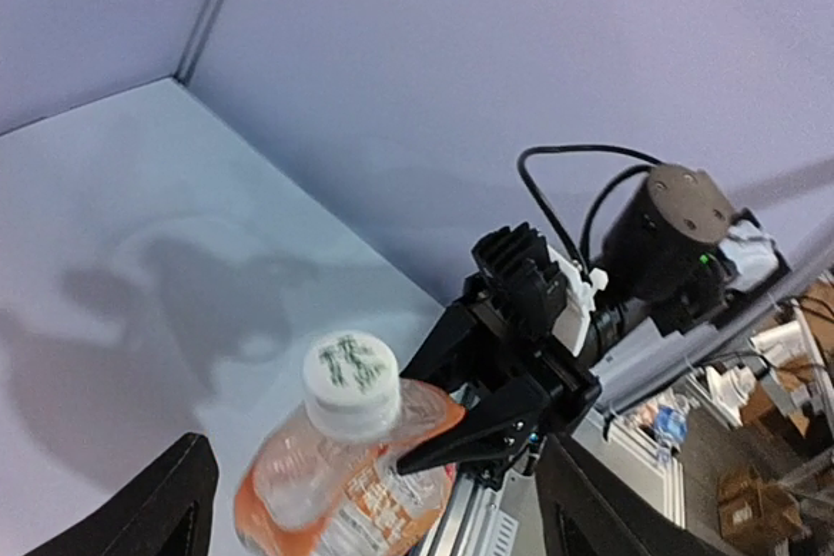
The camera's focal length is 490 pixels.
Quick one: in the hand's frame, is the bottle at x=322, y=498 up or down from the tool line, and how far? down 6.8 cm
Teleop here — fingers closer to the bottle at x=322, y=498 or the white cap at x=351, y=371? the white cap
